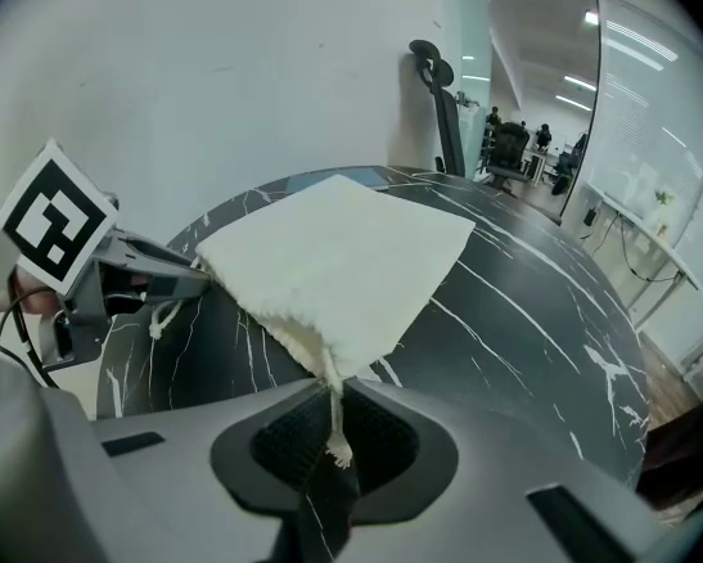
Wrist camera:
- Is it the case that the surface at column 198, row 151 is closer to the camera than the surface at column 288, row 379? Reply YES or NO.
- NO
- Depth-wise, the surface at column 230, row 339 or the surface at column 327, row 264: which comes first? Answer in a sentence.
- From the camera's viewpoint, the closer of the surface at column 230, row 339 and the surface at column 327, row 264 is the surface at column 230, row 339.
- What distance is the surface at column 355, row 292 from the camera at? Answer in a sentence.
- Seen from the camera, the surface at column 355, row 292 lies at a depth of 16 cm.
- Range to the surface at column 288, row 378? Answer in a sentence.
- The camera sees the surface at column 288, row 378 at a depth of 13 cm.
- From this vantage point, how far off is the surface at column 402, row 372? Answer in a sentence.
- The z-distance from the camera to the surface at column 402, row 372 is 13 cm.
